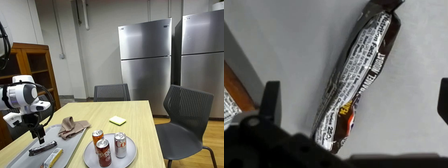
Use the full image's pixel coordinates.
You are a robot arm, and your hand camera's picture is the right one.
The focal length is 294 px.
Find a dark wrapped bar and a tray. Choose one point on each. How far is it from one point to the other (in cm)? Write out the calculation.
Dark wrapped bar: pixel (354, 73), depth ~ 21.1 cm
Tray: pixel (293, 16), depth ~ 22.3 cm
Offset across the image ~ 6.1 cm
Depth offset = 22.3 - 21.1 = 1.2 cm
Total distance = sqrt(offset across the image**2 + depth offset**2) = sqrt(6.1**2 + 1.2**2) = 6.2 cm
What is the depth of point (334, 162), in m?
0.082
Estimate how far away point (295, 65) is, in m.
0.236
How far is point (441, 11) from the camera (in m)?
0.221
